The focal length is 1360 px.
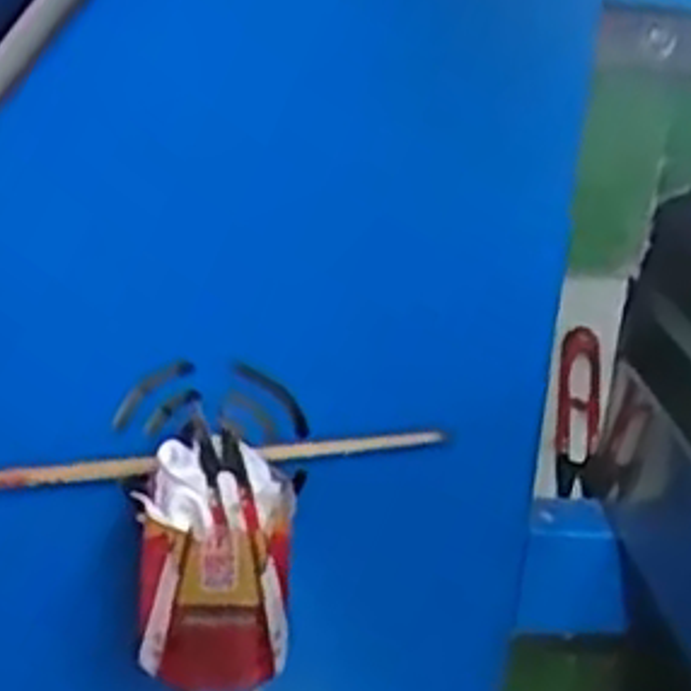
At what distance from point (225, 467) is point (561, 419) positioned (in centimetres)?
18.7

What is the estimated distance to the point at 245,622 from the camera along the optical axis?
586 mm

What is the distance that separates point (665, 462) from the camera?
2.254 ft

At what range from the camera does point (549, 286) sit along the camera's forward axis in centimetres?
65.9

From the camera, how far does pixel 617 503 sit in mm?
706

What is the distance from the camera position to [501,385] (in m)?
0.720

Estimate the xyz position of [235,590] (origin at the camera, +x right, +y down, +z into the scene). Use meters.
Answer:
(-0.047, 0.104, 0.578)

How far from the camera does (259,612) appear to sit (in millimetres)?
584

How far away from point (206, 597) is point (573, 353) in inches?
8.48

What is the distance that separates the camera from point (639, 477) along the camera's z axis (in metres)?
0.699

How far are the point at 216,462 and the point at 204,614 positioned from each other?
2.58 inches

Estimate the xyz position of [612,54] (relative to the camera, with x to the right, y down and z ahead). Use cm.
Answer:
(12.2, -13.2, 63.5)

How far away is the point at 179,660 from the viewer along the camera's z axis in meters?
0.592

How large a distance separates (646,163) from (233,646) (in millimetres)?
284

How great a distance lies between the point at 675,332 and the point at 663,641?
17.2 centimetres

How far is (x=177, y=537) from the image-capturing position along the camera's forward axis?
1.893 ft

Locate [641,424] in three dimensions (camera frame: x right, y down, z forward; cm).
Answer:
(15.0, 3.9, 68.4)

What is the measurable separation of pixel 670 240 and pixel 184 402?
398mm
